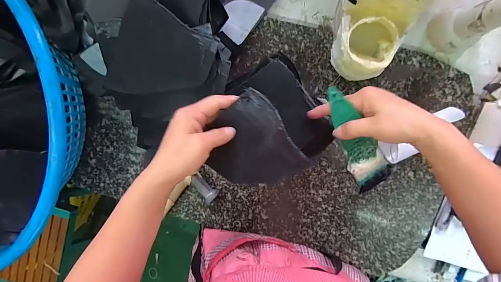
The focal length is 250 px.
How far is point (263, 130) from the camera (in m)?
0.301
